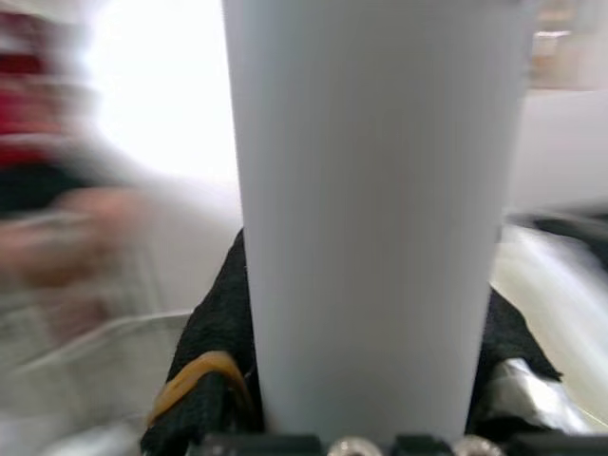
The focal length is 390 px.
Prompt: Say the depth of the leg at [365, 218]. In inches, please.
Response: 2 inches

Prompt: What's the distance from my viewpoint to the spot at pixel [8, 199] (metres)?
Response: 0.83 metres

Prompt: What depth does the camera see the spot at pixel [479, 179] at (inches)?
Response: 2 inches

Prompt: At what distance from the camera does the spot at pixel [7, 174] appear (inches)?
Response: 32 inches

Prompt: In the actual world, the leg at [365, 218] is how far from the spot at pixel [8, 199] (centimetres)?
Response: 101 centimetres

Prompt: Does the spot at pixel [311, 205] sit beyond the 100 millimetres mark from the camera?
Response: Nope

